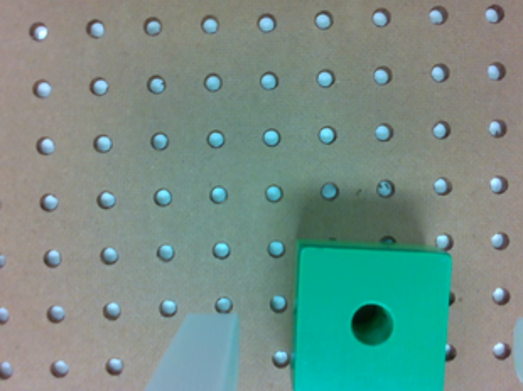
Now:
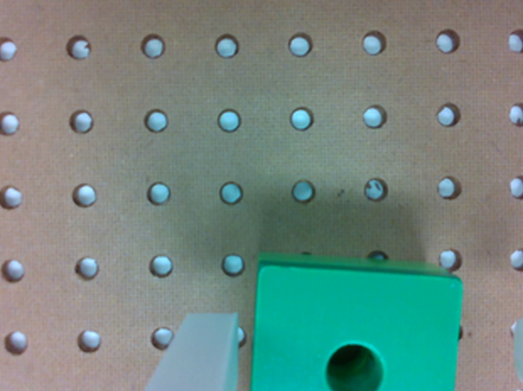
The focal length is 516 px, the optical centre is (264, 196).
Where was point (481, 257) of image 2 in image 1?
[468, 239]
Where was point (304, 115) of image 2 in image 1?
[329, 132]
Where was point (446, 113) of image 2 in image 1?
[439, 128]
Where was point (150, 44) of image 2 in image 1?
[210, 80]
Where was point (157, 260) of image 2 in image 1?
[218, 246]
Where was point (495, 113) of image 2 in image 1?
[477, 128]
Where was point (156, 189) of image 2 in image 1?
[216, 191]
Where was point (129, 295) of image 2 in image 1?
[197, 273]
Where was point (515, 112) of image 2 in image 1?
[493, 126]
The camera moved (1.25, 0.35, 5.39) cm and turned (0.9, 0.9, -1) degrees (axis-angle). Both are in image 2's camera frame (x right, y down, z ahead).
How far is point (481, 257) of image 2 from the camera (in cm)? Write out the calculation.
In image 1: (468, 239)
Lens distortion: small
Without the rotation = (468, 239) rotated by (-0.9, -0.9, 1) degrees = (458, 250)
Disparity in x = 458 - 481 = -23 px
Pixels from centre = 458 - 264 = 194 px
Depth = (focal length * move right - pixels from centre * move ahead) / disparity = (516 * 1.25 - 194 * 5.39) / (-23) = (645 - 1045.66) / (-23) = -400.66 / (-23) = 17.4 cm
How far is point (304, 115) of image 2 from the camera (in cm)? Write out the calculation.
In image 1: (329, 132)
Lens distortion: small
Without the rotation = (329, 132) rotated by (-0.9, -0.9, 1) degrees = (322, 141)
Disparity in y = 141 - 115 = 26 px
Pixels from centre = 141 - 196 = -55 px
Depth = (focal length * move down - pixels from centre * move ahead) / disparity = (516 * 0.35 - (-55) * 5.39) / 26 = (180.6 - (-296.45)) / 26 = 477.05 / 26 = 18.3 cm
